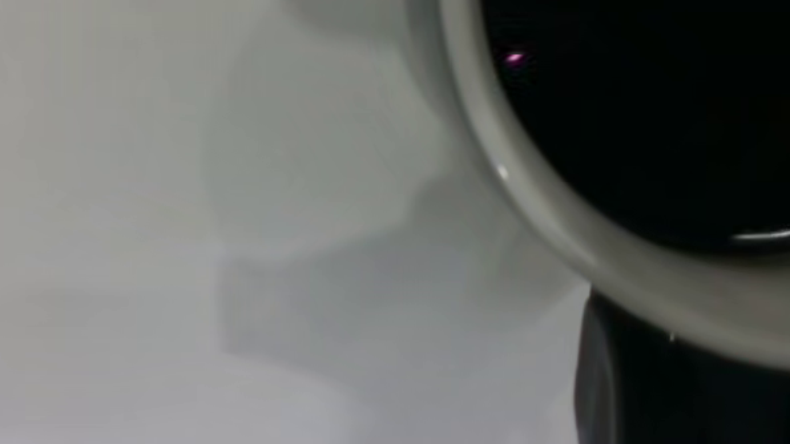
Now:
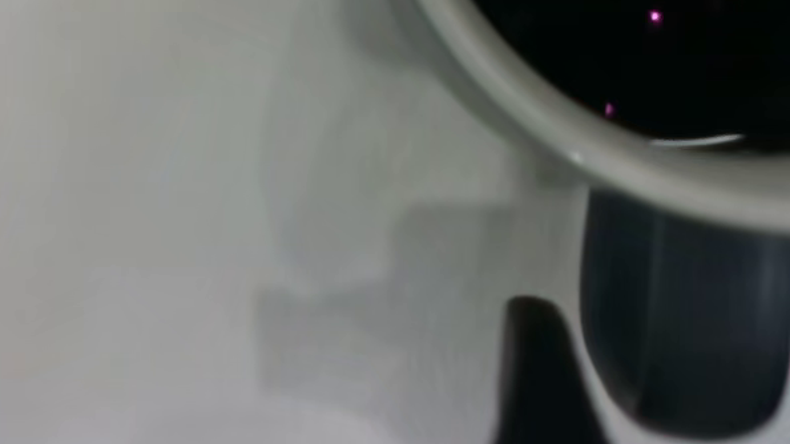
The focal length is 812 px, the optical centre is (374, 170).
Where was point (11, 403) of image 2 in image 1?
out of view
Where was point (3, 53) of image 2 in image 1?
out of view
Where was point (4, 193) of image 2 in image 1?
out of view
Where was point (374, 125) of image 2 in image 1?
out of view
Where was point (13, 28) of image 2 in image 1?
out of view
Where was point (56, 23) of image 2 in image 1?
out of view
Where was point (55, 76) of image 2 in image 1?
out of view
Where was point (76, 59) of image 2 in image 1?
out of view
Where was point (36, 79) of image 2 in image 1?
out of view
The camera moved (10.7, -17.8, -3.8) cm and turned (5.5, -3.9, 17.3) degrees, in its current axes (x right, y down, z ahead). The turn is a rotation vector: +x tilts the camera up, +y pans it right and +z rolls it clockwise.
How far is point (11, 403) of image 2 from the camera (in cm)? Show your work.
Same point in image 1: out of view, so can't triangulate
Estimated depth ≈ 21.0 cm
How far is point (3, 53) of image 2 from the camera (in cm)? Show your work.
Same point in image 1: out of view, so can't triangulate
Estimated depth ≈ 19.6 cm
